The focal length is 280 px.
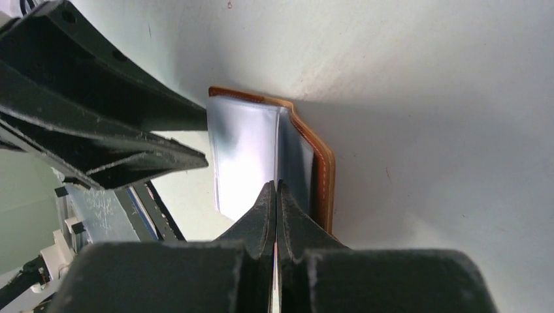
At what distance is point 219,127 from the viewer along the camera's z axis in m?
0.20

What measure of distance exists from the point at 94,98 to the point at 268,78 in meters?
0.12

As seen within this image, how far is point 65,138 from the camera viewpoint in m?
0.17

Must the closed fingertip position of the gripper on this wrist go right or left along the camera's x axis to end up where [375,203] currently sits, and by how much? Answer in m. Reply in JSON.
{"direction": "right", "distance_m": 0.052}

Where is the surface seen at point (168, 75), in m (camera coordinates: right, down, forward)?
(-0.100, -0.073, 0.252)

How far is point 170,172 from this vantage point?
0.663ft

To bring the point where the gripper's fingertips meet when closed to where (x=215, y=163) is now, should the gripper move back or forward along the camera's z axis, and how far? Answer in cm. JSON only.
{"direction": "forward", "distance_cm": 6.2}

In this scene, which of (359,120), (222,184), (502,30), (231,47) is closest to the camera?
(502,30)

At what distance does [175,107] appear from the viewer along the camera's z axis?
0.20 m

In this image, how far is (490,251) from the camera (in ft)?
0.38

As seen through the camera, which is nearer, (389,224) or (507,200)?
(507,200)

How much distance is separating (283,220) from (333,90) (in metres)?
0.08

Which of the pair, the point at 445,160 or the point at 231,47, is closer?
the point at 445,160

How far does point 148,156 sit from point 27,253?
6.438 feet

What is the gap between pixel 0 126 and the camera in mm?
153

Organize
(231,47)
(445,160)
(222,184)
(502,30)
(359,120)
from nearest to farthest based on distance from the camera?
(502,30), (445,160), (359,120), (231,47), (222,184)

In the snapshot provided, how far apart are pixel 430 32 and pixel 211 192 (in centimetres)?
20.5

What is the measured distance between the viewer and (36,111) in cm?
14.7

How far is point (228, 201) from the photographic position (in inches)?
8.36

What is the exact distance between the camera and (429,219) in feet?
0.42

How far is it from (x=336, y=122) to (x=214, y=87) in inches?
4.17

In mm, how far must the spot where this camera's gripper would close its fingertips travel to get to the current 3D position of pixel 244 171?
51

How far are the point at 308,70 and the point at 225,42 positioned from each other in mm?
73

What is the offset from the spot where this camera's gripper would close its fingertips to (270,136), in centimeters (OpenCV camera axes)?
(-0.4, -2.9, 2.2)

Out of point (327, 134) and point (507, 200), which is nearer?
point (507, 200)

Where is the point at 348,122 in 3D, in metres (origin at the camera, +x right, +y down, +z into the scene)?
(0.035, -0.018, 0.144)

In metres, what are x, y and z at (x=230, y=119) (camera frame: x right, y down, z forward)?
(-0.033, -0.025, 0.190)
